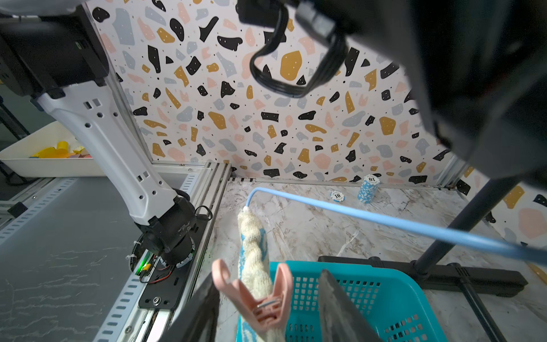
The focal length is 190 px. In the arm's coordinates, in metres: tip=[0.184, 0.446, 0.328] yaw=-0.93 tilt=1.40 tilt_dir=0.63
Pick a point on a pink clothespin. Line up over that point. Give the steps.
Pink clothespin: pixel (257, 302)
Where the gripper would land: (269, 297)
Offset right in the image ≈ -0.006 m
Offset up in the image ≈ -0.003 m
Image right, in the arm's axes = (cos(yaw), sin(yaw)) = (cos(-0.93), sin(-0.93)) = (0.598, -0.802)
Image up, in the arm's axes = (-sin(yaw), cos(yaw)) = (0.802, 0.598)
Move = offset right * image right + offset up * image up = -0.006 * (0.598, -0.802) + (-0.003) * (0.802, 0.598) = (-0.006, 0.003) m
Goal = tip + move = (0.184, 0.446) + (-0.006, 0.003) = (0.178, 0.449) m
Distance to move = sqrt((-0.006)^2 + 0.003^2) = 0.007 m
Already lined up (within 0.02 m)? 0.007 < 0.02, so yes
